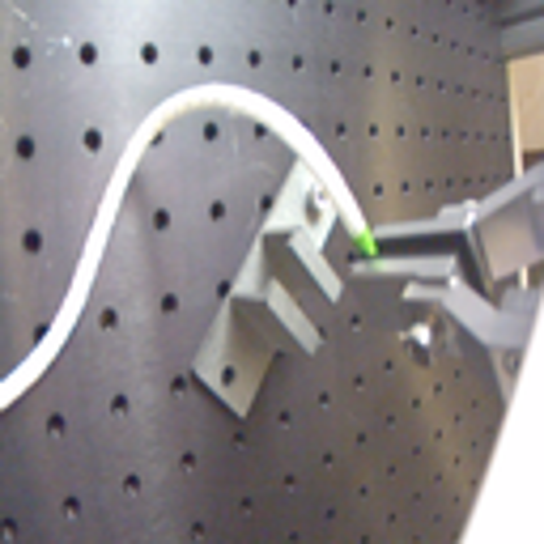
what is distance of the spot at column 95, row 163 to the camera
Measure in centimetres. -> 15.1cm or so.
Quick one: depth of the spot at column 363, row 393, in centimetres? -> The spot at column 363, row 393 sits about 23.8cm away.
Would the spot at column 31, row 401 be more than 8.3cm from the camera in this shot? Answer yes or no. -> yes
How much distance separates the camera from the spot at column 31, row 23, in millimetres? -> Roughly 133mm.
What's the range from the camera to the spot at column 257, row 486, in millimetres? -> 197mm or so.
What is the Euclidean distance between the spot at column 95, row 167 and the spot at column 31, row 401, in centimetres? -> My estimate is 6.7cm.
